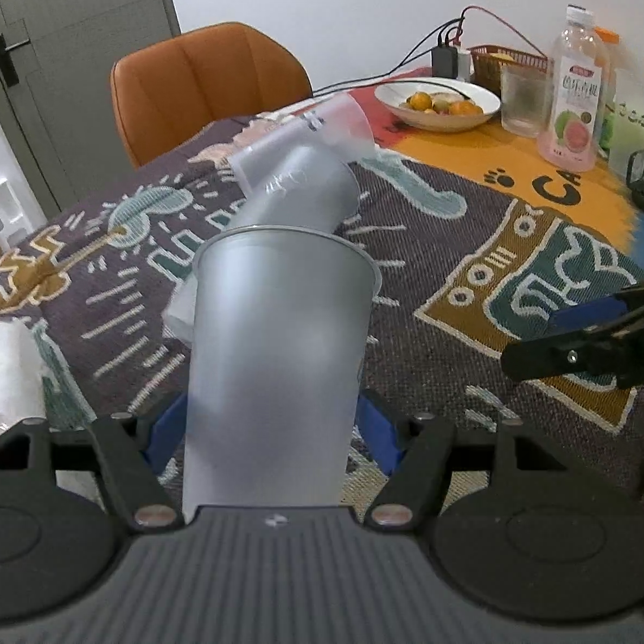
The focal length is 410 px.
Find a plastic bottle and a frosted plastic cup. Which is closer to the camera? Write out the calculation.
Plastic bottle: at (581, 59), depth ~ 31.0 cm
Frosted plastic cup: at (282, 297), depth ~ 12.7 cm
Compare the depths: 12.7 < 31.0
Answer: frosted plastic cup
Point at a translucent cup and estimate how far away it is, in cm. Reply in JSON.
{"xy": [523, 87], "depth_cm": 44.1}
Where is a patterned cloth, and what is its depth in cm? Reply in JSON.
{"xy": [478, 265], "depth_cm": 30.3}
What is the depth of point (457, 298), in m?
0.29
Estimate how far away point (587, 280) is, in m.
0.27
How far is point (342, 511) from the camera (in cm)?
6.1
